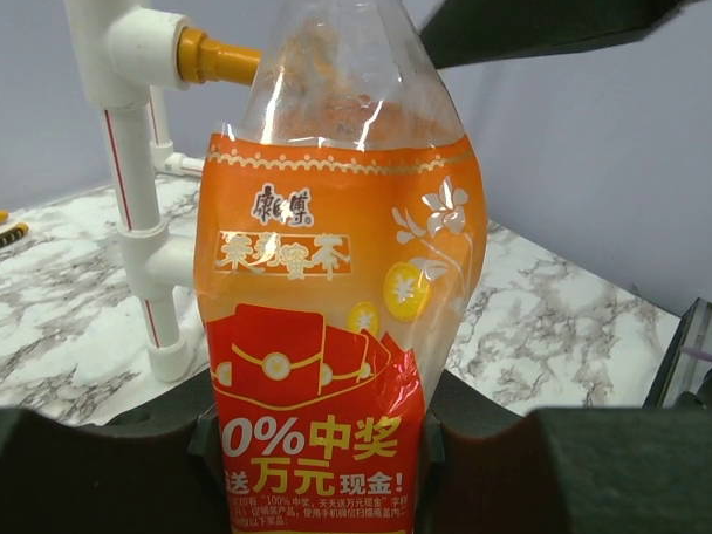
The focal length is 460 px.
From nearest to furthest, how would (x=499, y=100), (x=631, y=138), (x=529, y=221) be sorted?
(x=631, y=138) < (x=499, y=100) < (x=529, y=221)

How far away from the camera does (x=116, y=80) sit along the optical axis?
0.794 ft

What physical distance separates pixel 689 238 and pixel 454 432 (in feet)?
2.332

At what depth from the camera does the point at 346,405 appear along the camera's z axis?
2.92 inches

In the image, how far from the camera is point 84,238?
572 millimetres

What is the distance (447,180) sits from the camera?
89 mm

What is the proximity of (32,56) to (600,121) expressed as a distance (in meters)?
0.725

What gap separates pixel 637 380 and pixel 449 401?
53.6 centimetres

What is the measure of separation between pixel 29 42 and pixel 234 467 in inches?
25.53

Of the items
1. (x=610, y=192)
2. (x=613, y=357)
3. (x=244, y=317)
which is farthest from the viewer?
(x=610, y=192)

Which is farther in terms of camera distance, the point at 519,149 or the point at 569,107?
the point at 519,149

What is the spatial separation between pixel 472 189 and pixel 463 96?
71.8 cm

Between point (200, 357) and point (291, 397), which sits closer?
point (291, 397)

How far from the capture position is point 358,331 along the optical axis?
2.91 inches

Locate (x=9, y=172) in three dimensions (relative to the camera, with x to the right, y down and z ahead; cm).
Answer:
(-44.0, -12.0, 57.9)

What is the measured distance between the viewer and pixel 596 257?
2.322ft

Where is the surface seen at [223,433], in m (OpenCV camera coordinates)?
(-0.023, 0.029, 0.079)

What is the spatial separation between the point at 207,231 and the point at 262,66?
0.036 m

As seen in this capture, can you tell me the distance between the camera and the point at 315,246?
0.075m

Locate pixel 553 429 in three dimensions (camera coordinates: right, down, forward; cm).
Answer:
(1.5, 1.2, 3.5)

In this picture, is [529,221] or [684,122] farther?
[529,221]

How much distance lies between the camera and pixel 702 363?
54.8 cm

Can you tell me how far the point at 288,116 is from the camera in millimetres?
82
